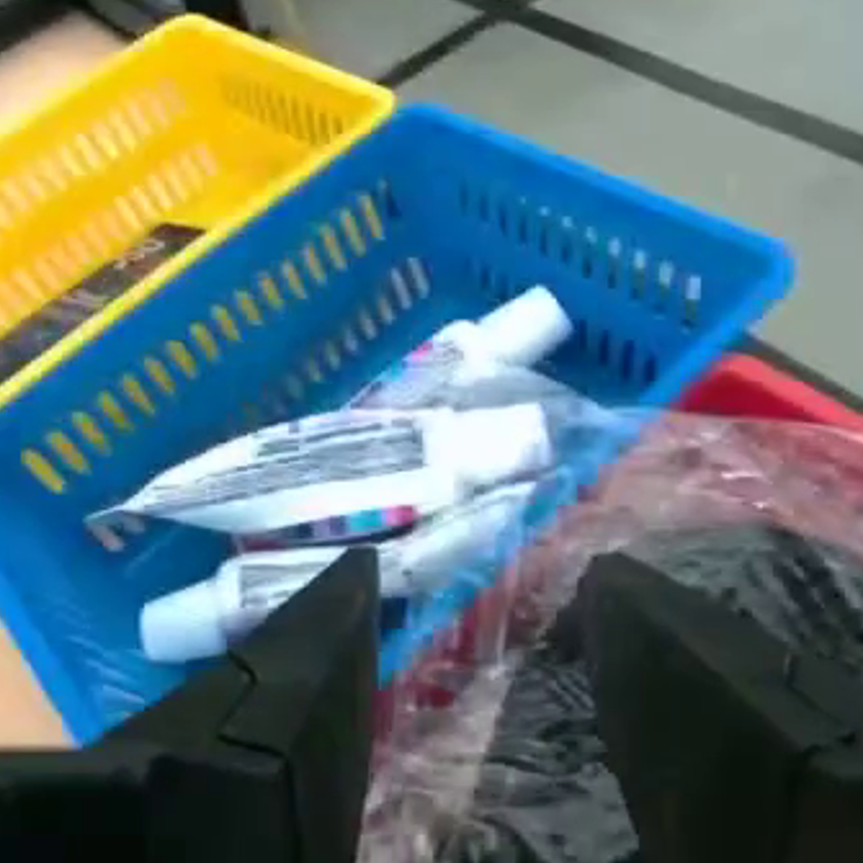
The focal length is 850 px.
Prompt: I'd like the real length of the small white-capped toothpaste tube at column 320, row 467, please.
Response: 85 mm

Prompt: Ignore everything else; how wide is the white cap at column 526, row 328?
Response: 19 mm

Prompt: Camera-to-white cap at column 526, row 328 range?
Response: 193 mm

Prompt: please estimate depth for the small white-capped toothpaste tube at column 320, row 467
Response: 173 mm

